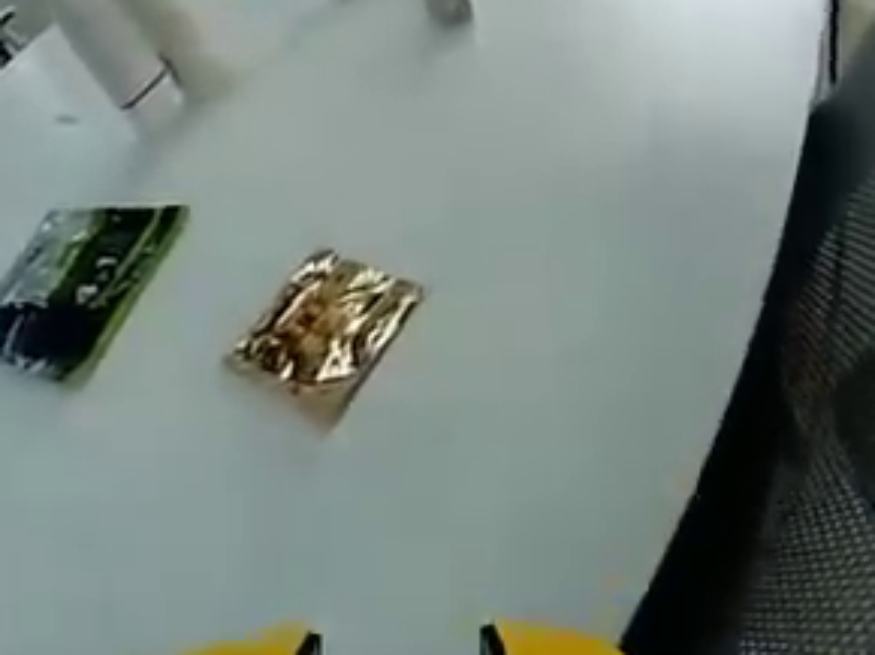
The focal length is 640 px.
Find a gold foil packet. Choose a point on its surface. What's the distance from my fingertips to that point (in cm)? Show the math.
Where the fingertips would meet: at (377, 586), depth: about 12.4 cm
Gold foil packet: at (327, 330), depth: about 24.3 cm
Ahead = object depth - fingertip depth = 24.3 - 12.4 = 11.9 cm
Right of the fingertips: about -2.1 cm
Down from the fingertips: about -5.4 cm
Straight-line distance = sqrt(ahead^2 + right^2 + down^2) = sqrt(11.9^2 + (-2.1)^2 + (-5.4)^2) = 13.2 cm
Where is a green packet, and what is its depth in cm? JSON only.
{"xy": [79, 288], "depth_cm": 32.6}
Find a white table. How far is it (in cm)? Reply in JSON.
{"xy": [601, 242], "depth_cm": 22.3}
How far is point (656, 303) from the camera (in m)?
0.20
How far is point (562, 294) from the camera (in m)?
0.22
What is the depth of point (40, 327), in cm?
31.9
